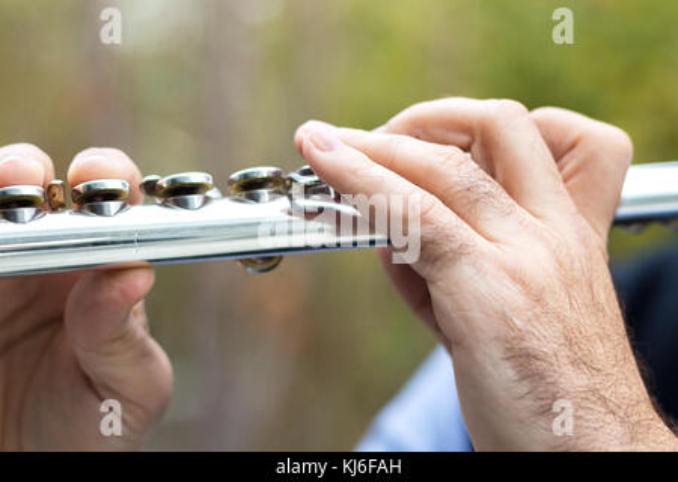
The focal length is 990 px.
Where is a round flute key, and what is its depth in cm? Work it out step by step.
Location: (183, 184)
Edges: (148, 187), (213, 181)
Size in pixels = √((213 - 148)² + (187 - 181)²) = 65 px
Real size ≈ 1.9 cm
Distance from the camera = focal length · real size / size in pixels = 990 · 1.9 / 65 = 28.9 cm
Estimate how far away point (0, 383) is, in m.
0.373
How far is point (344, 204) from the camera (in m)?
0.292
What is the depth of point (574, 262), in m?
0.300
